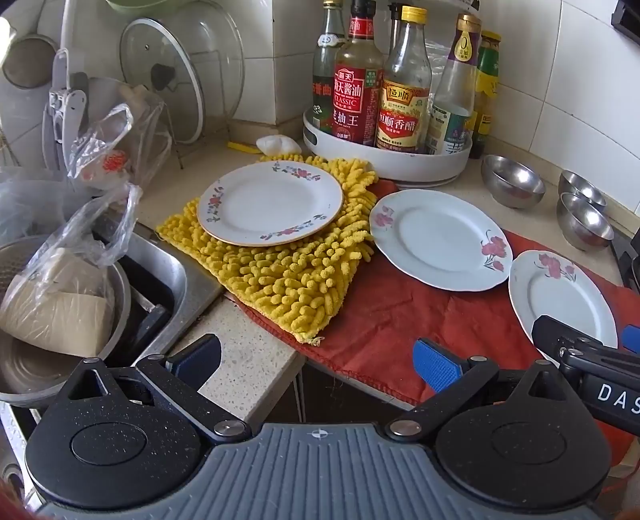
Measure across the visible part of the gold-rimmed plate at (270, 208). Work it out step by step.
Real span ≈ 16.8 cm
Edge pixels: (197, 209), (343, 197)
Span in pixels = √((343 − 197)² + (209 − 197)²) = 146 px
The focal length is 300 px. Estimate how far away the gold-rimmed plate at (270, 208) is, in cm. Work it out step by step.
Distance = focal length × real span ÷ span in pixels = 300 × 16.8 ÷ 146 = 34.5 cm
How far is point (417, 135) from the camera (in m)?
0.36
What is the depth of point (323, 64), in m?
0.36
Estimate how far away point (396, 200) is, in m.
0.35
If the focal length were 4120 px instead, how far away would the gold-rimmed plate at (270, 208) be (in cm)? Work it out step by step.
Distance = focal length × real span ÷ span in pixels = 4120 × 16.8 ÷ 146 = 474.1 cm
